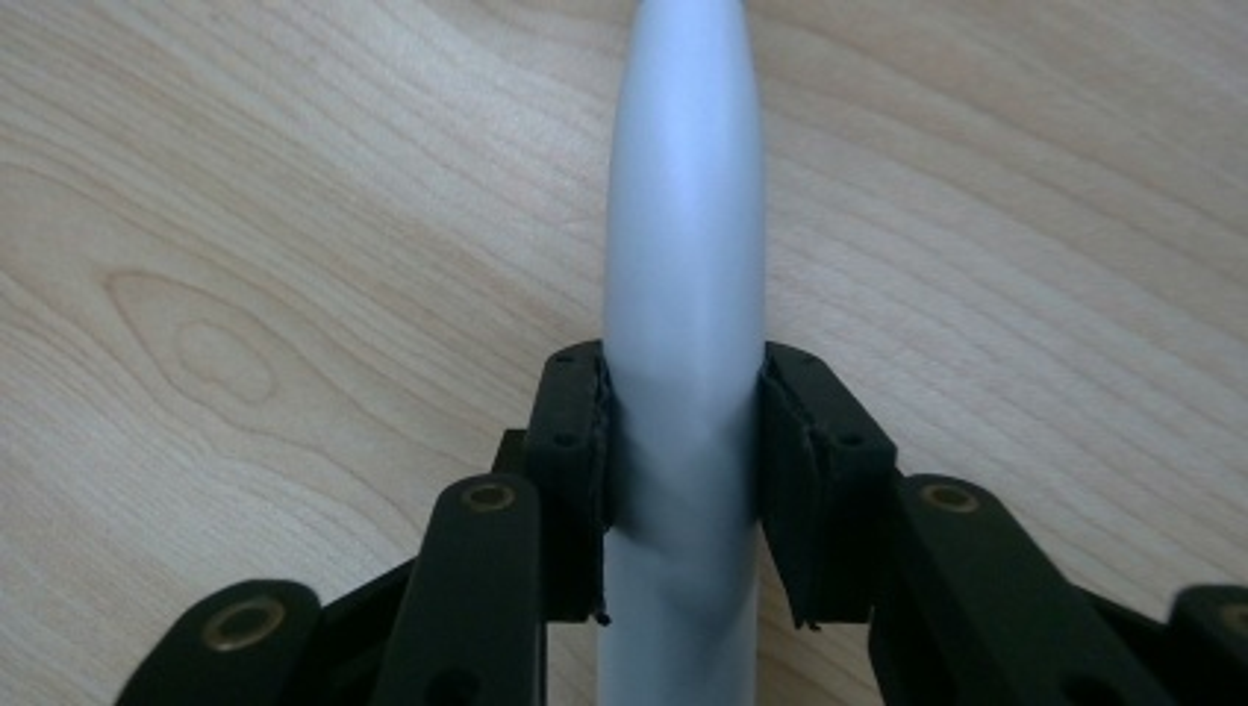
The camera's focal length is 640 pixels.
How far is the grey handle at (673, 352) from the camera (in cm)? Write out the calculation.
True span ~ 2.2 cm
Edges: (603, 351), (759, 354)
Span in pixels = sqrt((759 - 603)**2 + (354 - 351)**2) = 156 px
Depth = focal length * true span / span in pixels = 640 * 2.2 / 156 = 9.0 cm
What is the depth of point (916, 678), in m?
0.065
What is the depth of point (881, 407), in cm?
12.0
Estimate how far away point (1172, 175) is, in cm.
11.6
